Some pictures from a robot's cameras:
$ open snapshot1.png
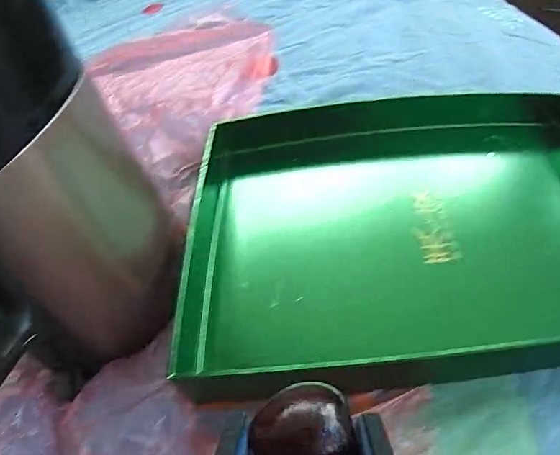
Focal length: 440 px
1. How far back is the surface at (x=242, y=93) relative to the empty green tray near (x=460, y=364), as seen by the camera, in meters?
About 0.233 m further away.
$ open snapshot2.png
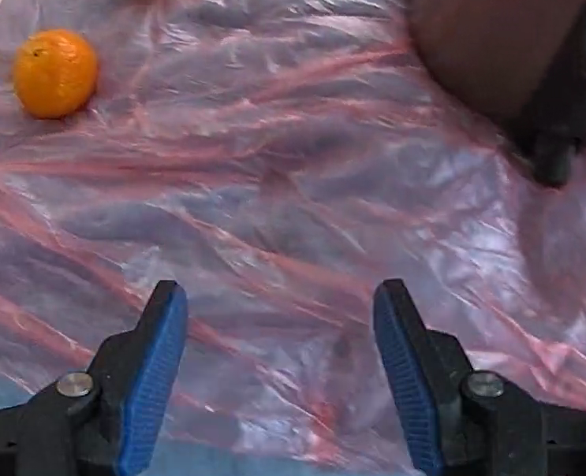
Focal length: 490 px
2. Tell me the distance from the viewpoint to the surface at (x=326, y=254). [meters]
Close to 0.184 m.
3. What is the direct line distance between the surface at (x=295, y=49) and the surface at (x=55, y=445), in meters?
Estimated: 0.198 m.
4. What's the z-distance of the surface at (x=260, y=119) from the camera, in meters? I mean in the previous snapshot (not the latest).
About 0.348 m.
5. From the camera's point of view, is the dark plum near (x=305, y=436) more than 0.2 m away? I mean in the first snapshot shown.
No.
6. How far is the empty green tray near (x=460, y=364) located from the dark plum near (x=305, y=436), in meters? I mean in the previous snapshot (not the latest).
approx 0.123 m
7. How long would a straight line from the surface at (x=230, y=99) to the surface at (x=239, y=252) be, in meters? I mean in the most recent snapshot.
About 0.071 m, straight-line.
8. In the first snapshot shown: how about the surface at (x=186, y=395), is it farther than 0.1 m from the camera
Yes.
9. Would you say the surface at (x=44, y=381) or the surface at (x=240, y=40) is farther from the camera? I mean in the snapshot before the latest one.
The surface at (x=240, y=40) is further away.
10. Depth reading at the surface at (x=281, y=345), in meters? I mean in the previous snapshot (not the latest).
The camera is 0.245 m from the surface at (x=281, y=345).
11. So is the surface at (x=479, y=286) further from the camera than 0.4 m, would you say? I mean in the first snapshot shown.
No.
